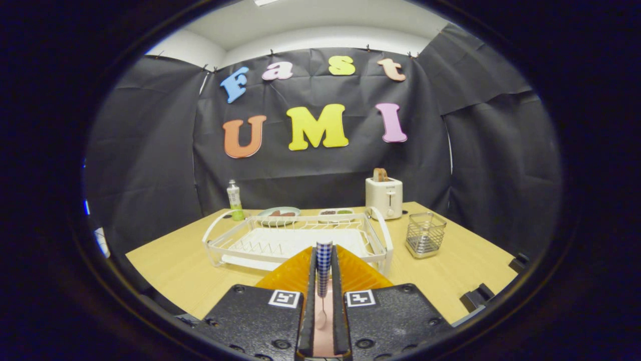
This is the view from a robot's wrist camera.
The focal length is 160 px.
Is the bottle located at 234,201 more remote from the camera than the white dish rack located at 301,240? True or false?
true
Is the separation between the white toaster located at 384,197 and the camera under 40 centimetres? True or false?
false
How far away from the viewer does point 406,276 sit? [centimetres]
It's about 24.8 centimetres away.
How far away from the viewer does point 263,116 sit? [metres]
Estimated at 0.855 metres.
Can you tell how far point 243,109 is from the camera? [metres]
It's about 0.841 metres away.
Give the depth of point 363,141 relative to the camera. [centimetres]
About 88.1 centimetres.
